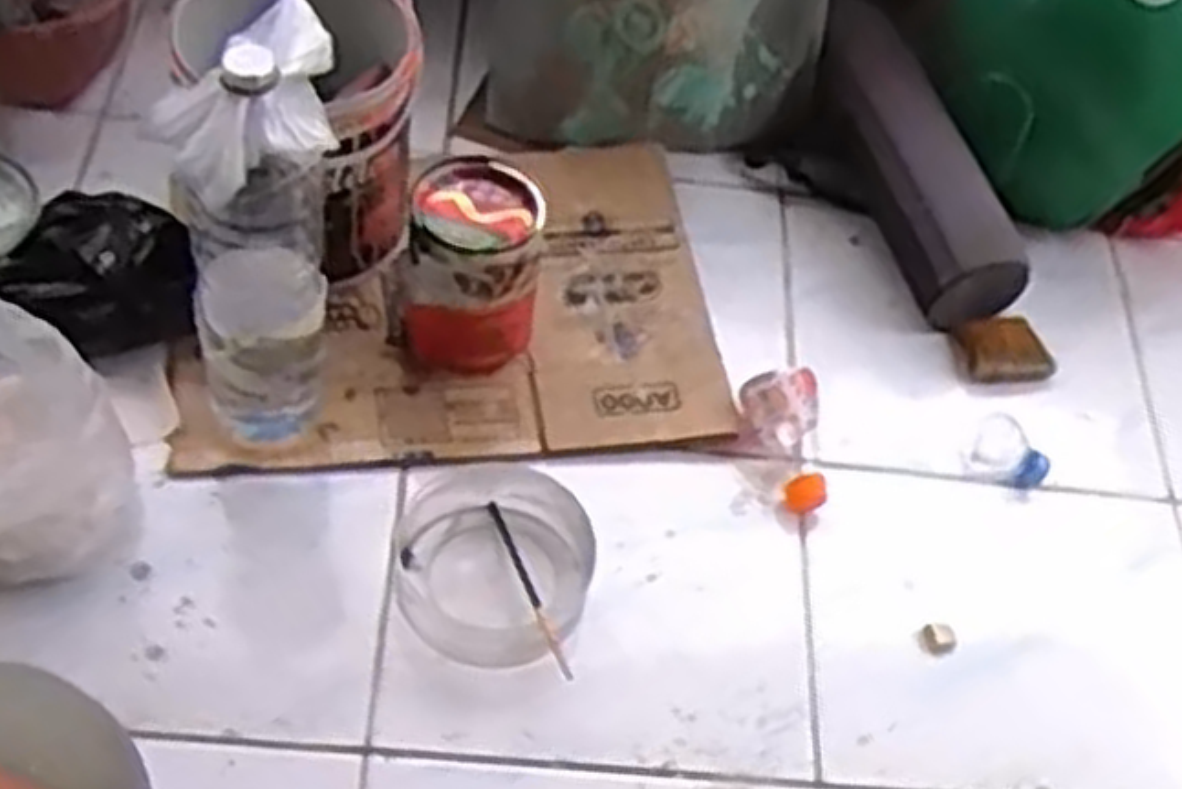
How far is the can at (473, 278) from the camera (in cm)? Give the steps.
Edges: (482, 154), (452, 375)
Actual size ≈ 16.8 cm
Size in the image = √((482 - 452)² + (375 - 154)²) = 223 px
Focal length ≈ 1380 px
Depth = focal length × actual size / size in the image = 1380 × 16.8 / 223 = 104.0 cm
